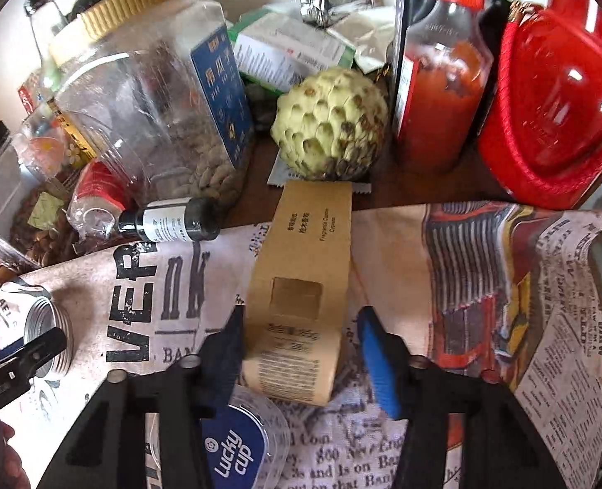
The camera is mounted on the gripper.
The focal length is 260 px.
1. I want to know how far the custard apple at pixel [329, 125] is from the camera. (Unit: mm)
That's 124mm.
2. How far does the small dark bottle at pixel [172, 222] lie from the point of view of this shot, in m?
0.137m from the camera.
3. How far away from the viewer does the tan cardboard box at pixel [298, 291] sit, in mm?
Roughly 95mm from the viewpoint.
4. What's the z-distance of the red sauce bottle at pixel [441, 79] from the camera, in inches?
It's 4.1in away.
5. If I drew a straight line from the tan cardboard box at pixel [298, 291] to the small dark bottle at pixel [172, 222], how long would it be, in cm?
About 9.2cm.
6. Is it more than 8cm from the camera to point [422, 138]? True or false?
True.
